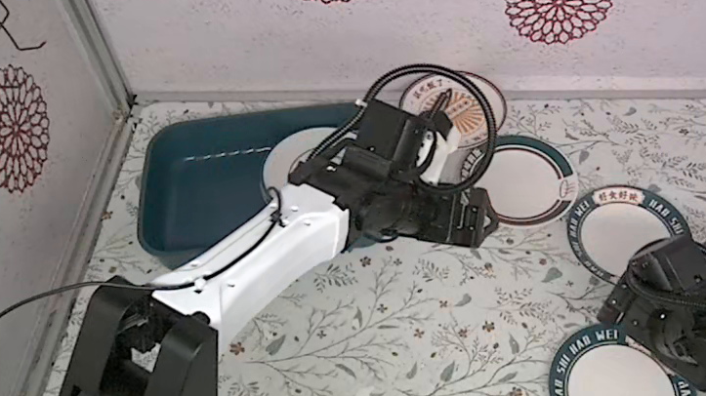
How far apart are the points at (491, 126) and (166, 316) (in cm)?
36.3
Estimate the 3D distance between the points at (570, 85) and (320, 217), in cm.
78.5
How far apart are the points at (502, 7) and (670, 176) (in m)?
0.378
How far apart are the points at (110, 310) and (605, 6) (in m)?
0.911
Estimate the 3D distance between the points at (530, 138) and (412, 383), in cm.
45.4
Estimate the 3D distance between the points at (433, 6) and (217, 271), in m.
0.726
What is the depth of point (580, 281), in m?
1.013
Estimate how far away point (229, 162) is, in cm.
115.5
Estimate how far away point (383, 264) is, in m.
1.036
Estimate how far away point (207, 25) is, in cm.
116.9
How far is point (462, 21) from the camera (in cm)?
118.7
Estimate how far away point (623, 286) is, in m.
0.803
